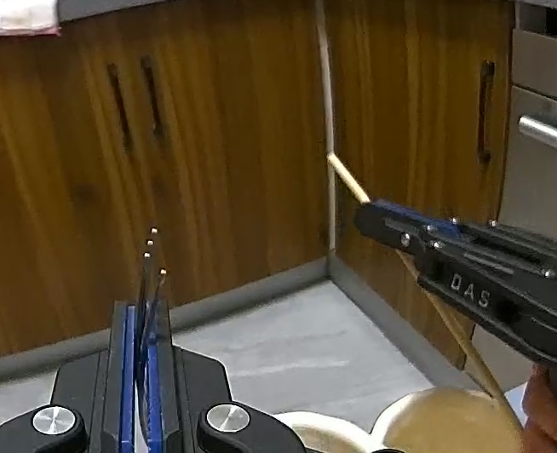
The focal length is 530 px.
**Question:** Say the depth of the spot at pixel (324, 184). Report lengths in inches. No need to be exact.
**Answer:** It's roughly 47 inches from the lens.

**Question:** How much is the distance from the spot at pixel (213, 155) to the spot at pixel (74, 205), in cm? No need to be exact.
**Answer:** I get 29 centimetres.

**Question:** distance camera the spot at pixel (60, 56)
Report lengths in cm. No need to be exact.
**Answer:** Maybe 80 centimetres.

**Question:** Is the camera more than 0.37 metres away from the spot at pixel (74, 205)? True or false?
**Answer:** True

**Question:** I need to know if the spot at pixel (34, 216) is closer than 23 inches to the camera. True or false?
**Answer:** False

